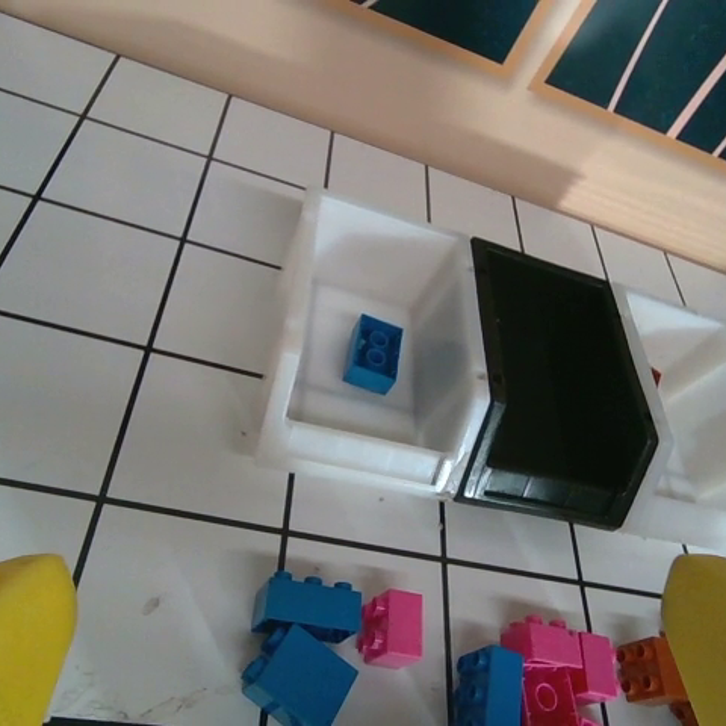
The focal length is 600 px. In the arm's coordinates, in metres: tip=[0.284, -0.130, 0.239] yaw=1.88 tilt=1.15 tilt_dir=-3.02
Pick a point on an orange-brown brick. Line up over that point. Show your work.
Orange-brown brick: at (649, 673)
Going straight down, the gripper lands: below the image
Offset right in the image ~ 0.260 m
Offset up in the image ~ 0.036 m
Image right, in the arm's axes = (cos(yaw), sin(yaw)) = (cos(1.88), sin(1.88)) = (-0.304, 0.953)
Image up, in the arm's axes = (-sin(yaw), cos(yaw)) = (-0.953, -0.304)
Move = offset right * image right + offset up * image up = 0.260 * (-0.304, 0.953) + 0.036 * (-0.953, -0.304) = (-0.113, 0.237) m
Goal = tip + move = (0.284, -0.130) + (-0.113, 0.237) = (0.171, 0.107) m
Distance to move = sqrt((-0.113)**2 + 0.237**2) = 0.263 m
Lined up already (within 0.02 m)? 0.263 >= 0.02, so no
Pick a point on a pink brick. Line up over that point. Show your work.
Pink brick: at (389, 636)
Going straight down, the gripper lands: below the image
Offset right in the image ~ 0.094 m
Offset up in the image ~ 0.042 m
Image right, in the arm's axes = (cos(yaw), sin(yaw)) = (cos(1.88), sin(1.88)) = (-0.304, 0.953)
Image up, in the arm's axes = (-sin(yaw), cos(yaw)) = (-0.953, -0.304)
Move = offset right * image right + offset up * image up = 0.094 * (-0.304, 0.953) + 0.042 * (-0.953, -0.304) = (-0.069, 0.077) m
Goal = tip + move = (0.284, -0.130) + (-0.069, 0.077) = (0.215, -0.053) m
Distance to move = sqrt((-0.069)**2 + 0.077**2) = 0.103 m
Lined up already (within 0.02 m)? 0.103 >= 0.02, so no
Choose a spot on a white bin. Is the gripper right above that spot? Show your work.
White bin: at (356, 260)
Going straight down, the gripper lands: below the image
Offset right in the image ~ 0.071 m
Offset up in the image ~ 0.288 m
Image right, in the arm's axes = (cos(yaw), sin(yaw)) = (cos(1.88), sin(1.88)) = (-0.304, 0.953)
Image up, in the arm's axes = (-sin(yaw), cos(yaw)) = (-0.953, -0.304)
Move = offset right * image right + offset up * image up = 0.071 * (-0.304, 0.953) + 0.288 * (-0.953, -0.304) = (-0.296, -0.020) m
Goal = tip + move = (0.284, -0.130) + (-0.296, -0.020) = (-0.012, -0.150) m
Distance to move = sqrt((-0.296)**2 + (-0.020)**2) = 0.297 m
Lined up (within 0.02 m)? 0.297 >= 0.02, so no
